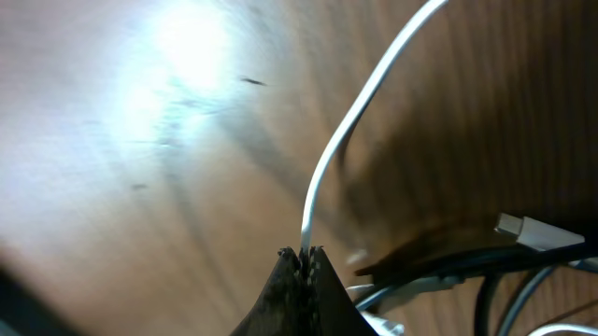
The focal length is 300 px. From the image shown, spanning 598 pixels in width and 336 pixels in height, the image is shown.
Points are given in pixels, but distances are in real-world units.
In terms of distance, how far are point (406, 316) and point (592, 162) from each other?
9.7cm

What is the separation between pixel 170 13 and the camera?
0.091 metres

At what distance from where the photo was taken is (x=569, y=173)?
97 mm

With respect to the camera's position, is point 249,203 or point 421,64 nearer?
point 421,64

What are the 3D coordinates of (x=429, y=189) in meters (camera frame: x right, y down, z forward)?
(0.047, 0.008, 0.108)

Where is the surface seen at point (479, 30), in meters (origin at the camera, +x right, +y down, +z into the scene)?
(0.050, -0.037, 0.081)

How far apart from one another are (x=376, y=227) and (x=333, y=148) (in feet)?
0.126

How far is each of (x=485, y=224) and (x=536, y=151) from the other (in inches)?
1.24

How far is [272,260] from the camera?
0.454 ft

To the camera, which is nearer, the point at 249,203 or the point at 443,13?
the point at 443,13

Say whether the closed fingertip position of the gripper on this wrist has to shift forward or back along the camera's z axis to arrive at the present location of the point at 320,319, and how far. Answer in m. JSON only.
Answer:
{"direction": "back", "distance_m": 0.035}

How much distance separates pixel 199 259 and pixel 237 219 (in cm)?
3.5

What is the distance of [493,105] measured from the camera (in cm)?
9.1

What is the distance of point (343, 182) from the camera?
0.112 meters

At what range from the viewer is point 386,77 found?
9.1 centimetres

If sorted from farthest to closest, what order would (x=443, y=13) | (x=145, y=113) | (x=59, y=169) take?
(x=59, y=169)
(x=145, y=113)
(x=443, y=13)

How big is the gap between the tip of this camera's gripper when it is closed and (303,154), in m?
0.042

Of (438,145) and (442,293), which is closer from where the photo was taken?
(438,145)

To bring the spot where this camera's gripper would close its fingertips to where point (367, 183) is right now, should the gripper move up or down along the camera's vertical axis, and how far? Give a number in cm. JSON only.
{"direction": "up", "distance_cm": 2.9}

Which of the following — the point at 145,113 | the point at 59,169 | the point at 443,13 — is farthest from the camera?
the point at 59,169

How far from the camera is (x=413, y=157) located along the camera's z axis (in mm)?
103

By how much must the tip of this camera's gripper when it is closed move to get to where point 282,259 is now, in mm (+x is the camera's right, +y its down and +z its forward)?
(-4, -7, -6)

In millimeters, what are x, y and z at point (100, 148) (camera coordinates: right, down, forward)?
(-79, -7, 121)

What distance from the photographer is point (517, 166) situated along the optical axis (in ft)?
0.325

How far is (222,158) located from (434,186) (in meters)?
0.078

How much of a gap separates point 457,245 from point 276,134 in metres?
0.083

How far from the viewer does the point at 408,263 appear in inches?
4.98
